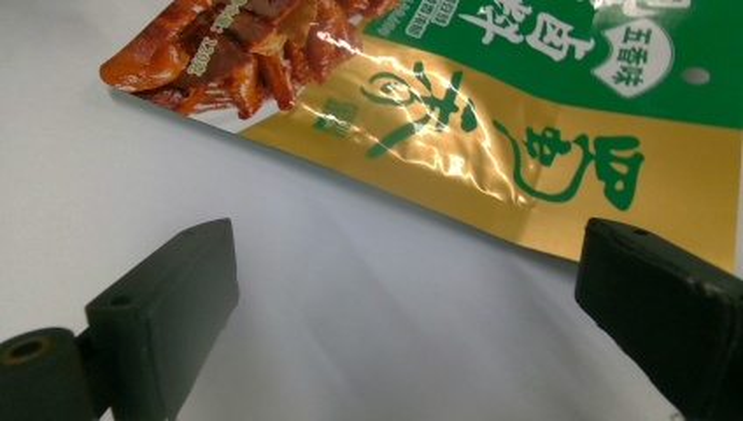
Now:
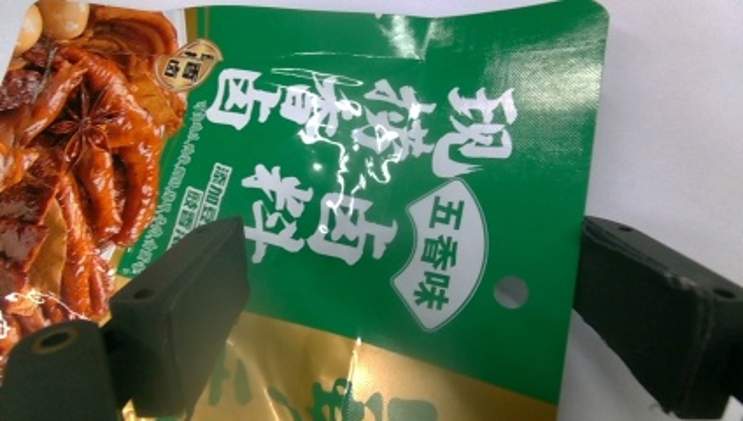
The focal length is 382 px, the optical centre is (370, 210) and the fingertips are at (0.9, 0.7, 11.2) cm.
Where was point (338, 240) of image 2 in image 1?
[548, 43]
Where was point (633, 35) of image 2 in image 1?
out of view
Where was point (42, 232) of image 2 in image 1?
[293, 1]
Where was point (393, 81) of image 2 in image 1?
out of view
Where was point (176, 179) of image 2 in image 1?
out of view
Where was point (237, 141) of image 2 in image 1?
out of view
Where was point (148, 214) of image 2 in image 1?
[393, 1]
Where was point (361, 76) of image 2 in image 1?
out of view
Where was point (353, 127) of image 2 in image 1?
out of view
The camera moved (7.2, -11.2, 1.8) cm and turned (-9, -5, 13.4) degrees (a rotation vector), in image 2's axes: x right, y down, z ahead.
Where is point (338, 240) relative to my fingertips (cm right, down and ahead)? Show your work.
Match in image 1: (548, 43)
Lens distortion: small
Corrected for the turn = (548, 43) rotated by (9, 5, -13.4) degrees = (552, -92)
Disparity in y = -92 − 240 = -332 px
Pixels from centre = -92 − 210 = -302 px
Depth = (focal length × move down − pixels from centre × move ahead) / disparity = (382 × (-11.2) − (-302) × 1.8) / (-332) = (-4278.4 − (-543.6)) / (-332) = -3734.8 / (-332) = 11.2 cm
Right of the camera = (x − centre x) × depth / focal length = (338 − 370) × 11.2 / 382 = -0.9 cm
Down from the camera = (y − centre y) × depth / focal length = (240 − 210) × 11.2 / 382 = 0.9 cm
From the fingertips = (right, down, depth) − fingertips = (-0.9, 0.9, 11.2) − (0.9, 0.7, 11.2) = (-1.8, 0.2, 0.0) cm
Is that point where the fingertips would close? yes
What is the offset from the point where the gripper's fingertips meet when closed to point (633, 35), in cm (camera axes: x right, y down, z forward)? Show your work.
Match in image 1: out of view, so can't triangulate
Depth by eye ≈ 11.8 cm
Right of the camera = (x − centre x) × depth / focal length = (633 − 370) × 11.8 / 382 = 8.1 cm
Down from the camera = (y − centre y) × depth / focal length = (35 − 210) × 11.8 / 382 = -5.4 cm
From the fingertips = (right, down, depth) − fingertips = (8.1, -5.4, 11.8) − (0.9, 0.7, 11.2) = (7.2, -6.1, 0.6) cm
Is that point where the fingertips would close? no
